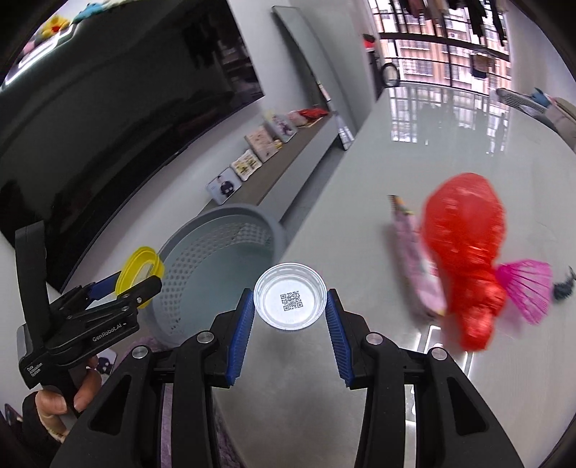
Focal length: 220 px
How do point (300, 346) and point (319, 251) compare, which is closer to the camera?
Point (300, 346).

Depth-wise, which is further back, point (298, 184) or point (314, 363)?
Point (298, 184).

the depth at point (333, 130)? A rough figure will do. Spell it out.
Sixty-three inches.

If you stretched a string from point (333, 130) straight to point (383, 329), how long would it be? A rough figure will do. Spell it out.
Sixty-nine inches.

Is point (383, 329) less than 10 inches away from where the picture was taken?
Yes.

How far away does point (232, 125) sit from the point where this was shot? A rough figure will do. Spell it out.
Forty-three inches.

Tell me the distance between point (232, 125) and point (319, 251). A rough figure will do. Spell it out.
Forty-five inches.

